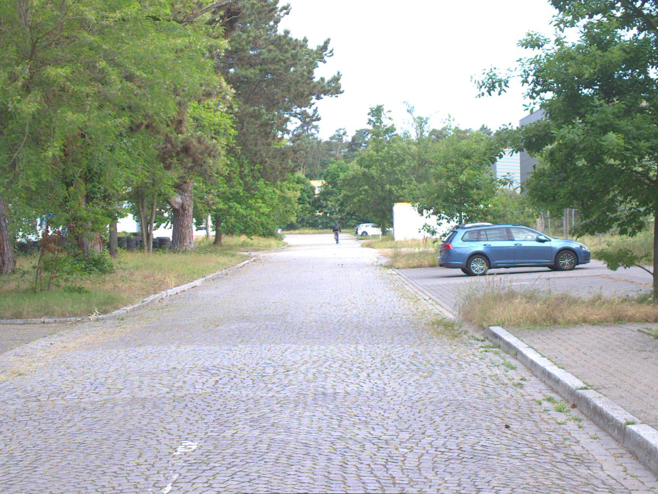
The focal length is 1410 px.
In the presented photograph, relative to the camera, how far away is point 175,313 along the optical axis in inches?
1028

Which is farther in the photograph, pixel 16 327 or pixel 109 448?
pixel 16 327

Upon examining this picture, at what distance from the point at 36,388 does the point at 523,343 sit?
6.08 metres

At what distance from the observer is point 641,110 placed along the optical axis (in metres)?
20.1

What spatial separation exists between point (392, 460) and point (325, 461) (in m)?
0.47

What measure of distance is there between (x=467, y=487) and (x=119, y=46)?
17.2m

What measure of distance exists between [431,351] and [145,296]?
514 inches

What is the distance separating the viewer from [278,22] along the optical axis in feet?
203

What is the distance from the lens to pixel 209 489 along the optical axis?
808cm

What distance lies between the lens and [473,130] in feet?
172

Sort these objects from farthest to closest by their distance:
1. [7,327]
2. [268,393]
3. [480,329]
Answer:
[7,327]
[480,329]
[268,393]

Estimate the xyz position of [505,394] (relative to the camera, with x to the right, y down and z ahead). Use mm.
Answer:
(1631, 1347, 13026)

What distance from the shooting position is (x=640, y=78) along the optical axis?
20768 millimetres

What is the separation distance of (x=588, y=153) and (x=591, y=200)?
3.26 ft

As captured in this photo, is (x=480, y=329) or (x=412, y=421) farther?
(x=480, y=329)

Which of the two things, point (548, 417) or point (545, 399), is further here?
point (545, 399)

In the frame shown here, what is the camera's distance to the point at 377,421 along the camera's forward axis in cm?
1113

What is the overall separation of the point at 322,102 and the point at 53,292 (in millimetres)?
34904

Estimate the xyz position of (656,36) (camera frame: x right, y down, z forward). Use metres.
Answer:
(5.24, -3.33, 22.50)

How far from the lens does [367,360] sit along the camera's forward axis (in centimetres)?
1594

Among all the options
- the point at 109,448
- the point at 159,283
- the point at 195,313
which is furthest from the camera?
the point at 159,283

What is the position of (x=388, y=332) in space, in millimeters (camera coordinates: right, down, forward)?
(852, 1212, 20189)

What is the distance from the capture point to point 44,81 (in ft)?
76.6
